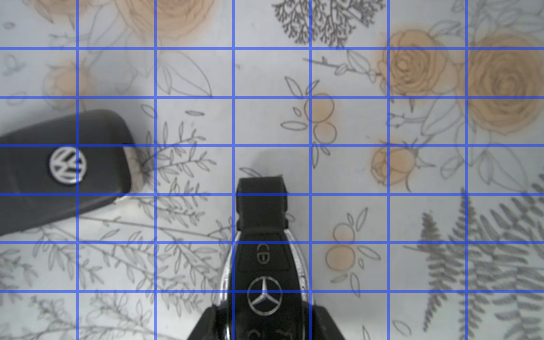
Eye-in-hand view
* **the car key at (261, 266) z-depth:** 8 centimetres
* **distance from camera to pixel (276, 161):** 10 centimetres
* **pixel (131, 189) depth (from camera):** 9 centimetres
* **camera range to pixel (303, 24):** 10 centimetres
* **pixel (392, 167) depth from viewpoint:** 10 centimetres
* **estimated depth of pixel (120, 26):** 10 centimetres
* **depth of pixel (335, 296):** 10 centimetres
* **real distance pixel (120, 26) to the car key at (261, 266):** 11 centimetres
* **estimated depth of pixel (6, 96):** 10 centimetres
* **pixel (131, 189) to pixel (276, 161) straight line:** 6 centimetres
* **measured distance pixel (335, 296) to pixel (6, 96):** 16 centimetres
